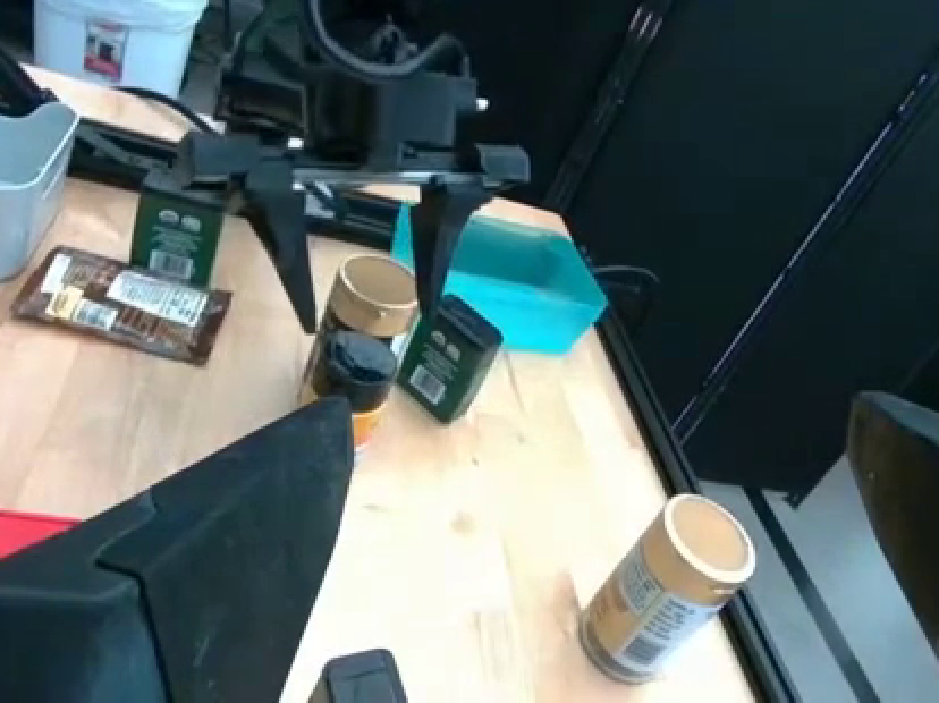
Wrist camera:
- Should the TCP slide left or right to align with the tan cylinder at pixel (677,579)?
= right
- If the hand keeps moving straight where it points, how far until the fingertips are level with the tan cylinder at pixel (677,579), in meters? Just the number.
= 0.220
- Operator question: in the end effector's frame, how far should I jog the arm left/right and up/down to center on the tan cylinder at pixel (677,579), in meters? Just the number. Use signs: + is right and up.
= [0.072, -0.224]
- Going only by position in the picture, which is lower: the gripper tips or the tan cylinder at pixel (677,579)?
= the tan cylinder at pixel (677,579)
